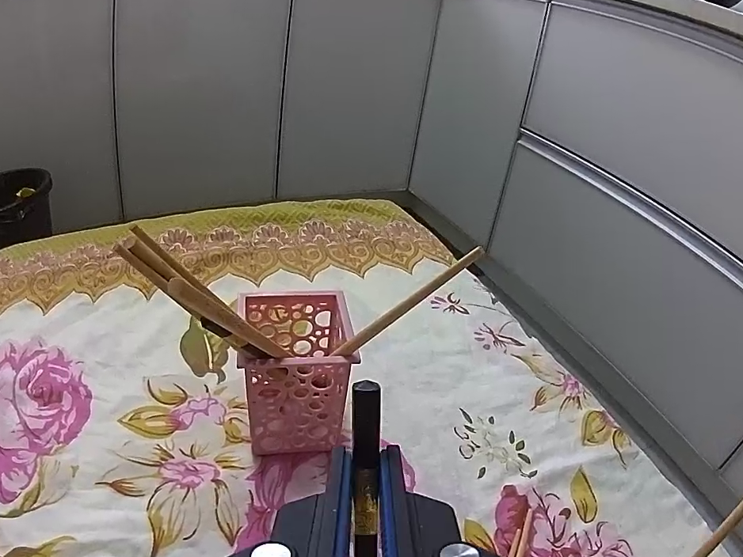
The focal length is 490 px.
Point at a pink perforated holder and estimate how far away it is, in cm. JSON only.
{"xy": [296, 398], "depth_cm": 32.4}
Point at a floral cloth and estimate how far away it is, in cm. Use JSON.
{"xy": [98, 459], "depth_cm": 32.5}
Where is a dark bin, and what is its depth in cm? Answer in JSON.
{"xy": [19, 219], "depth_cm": 67.7}
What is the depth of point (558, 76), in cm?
82.5
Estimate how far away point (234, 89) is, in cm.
100.0
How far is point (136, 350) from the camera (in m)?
0.419
